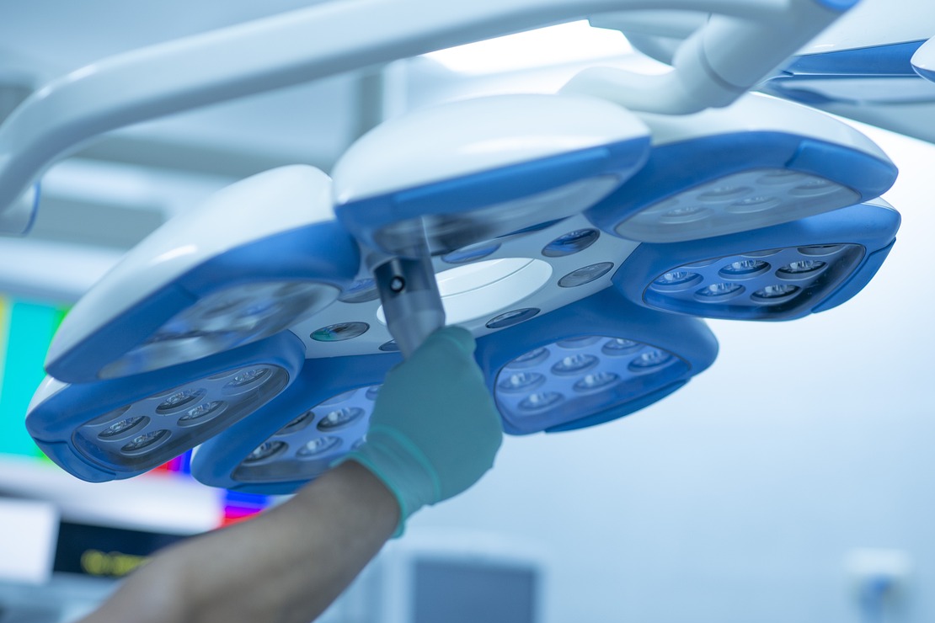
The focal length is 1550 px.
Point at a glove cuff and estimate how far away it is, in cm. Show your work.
Position in the image: (399, 470)
Edges: (368, 430), (424, 504)
Span in pixels = sqrt((424 - 368)^2 + (504 - 430)^2) = 93 px
Real span: about 7.2 cm
Distance = focal length * real span / span in pixels = 1550 * 7.2 / 93 = 120.0 cm
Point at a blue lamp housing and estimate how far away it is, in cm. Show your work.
Position in the image: (738, 184)
Edges: (586, 212), (890, 162)
Span in pixels = sqrt((890 - 586)^2 + (212 - 162)^2) = 308 px
Real span: about 21.3 cm
Distance = focal length * real span / span in pixels = 1550 * 21.3 / 308 = 107.2 cm
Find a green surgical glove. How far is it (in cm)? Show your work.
Position in the image: (432, 423)
Edges: (400, 534), (458, 327)
Span in pixels = sqrt((458 - 400)^2 + (534 - 327)^2) = 215 px
Real span: about 16.5 cm
Distance = focal length * real span / span in pixels = 1550 * 16.5 / 215 = 119.0 cm
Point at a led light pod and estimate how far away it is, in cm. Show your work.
Position in the image: (484, 168)
Edges: (335, 200), (646, 134)
Span in pixels = sqrt((646 - 335)^2 + (200 - 134)^2) = 318 px
Real span: about 20.4 cm
Distance = focal length * real span / span in pixels = 1550 * 20.4 / 318 = 99.4 cm
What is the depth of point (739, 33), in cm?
109.2
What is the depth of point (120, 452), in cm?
130.1
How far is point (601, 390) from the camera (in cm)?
137.6
